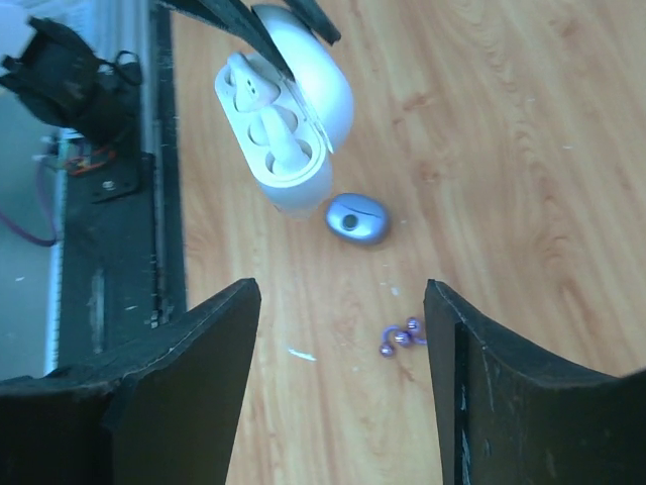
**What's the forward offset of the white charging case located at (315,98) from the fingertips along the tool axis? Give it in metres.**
Close to 0.020 m.

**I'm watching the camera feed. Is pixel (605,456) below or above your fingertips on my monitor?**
In the camera image, pixel (605,456) is below the fingertips.

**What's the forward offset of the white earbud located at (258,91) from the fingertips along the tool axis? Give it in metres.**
Close to 0.045 m.

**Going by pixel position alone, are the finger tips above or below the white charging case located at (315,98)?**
The finger tips appear below the white charging case located at (315,98) in the shot.

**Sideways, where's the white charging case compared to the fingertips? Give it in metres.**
Looks like 0.004 m left.

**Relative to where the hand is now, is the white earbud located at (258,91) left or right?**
It's left for the white earbud located at (258,91).

